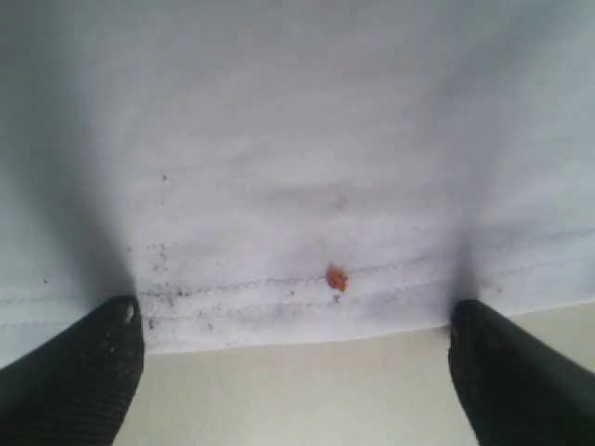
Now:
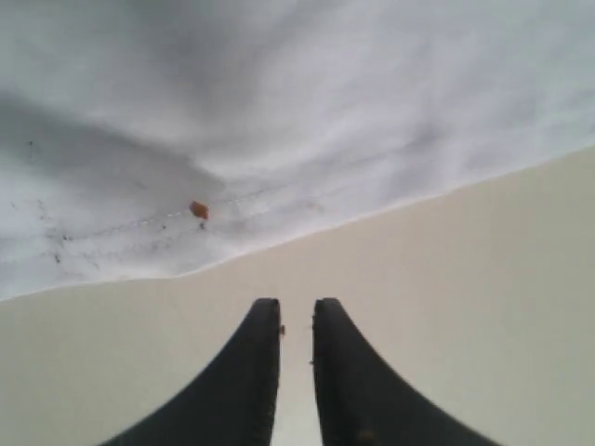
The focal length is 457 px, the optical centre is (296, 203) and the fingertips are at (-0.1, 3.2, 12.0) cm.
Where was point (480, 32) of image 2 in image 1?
out of view
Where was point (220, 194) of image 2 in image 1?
[365, 261]
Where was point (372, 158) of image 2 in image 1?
[574, 231]
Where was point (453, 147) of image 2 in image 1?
out of view
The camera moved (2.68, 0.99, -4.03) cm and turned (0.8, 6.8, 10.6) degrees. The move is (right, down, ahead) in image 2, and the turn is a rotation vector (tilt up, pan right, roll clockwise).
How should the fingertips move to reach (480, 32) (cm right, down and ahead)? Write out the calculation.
Same point in image 1: out of view, so can't triangulate
Estimated depth ≈ 16.4 cm
Right of the camera = (x − centre x) × depth ÷ focal length = (480 − 296) × 16.4 ÷ 457 = 6.6 cm
Down from the camera = (y − centre y) × depth ÷ focal length = (32 − 203) × 16.4 ÷ 457 = -6.1 cm
Offset = (right, down, depth) − fingertips = (6.6, -6.1, 16.4) − (-0.1, 3.2, 12.0) = (6.7, -9.3, 4.4) cm
If I closed now, would that point be between the fingertips? no
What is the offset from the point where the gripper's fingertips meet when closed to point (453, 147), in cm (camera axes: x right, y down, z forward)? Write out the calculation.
Same point in image 1: out of view, so can't triangulate
Estimated depth ≈ 17.6 cm
Right of the camera = (x − centre x) × depth ÷ focal length = (453 − 296) × 17.6 ÷ 457 = 6.0 cm
Down from the camera = (y − centre y) × depth ÷ focal length = (147 − 203) × 17.6 ÷ 457 = -2.2 cm
Offset = (right, down, depth) − fingertips = (6.0, -2.2, 17.6) − (-0.1, 3.2, 12.0) = (6.1, -5.4, 5.6) cm
If I closed now, would that point be between the fingertips? no
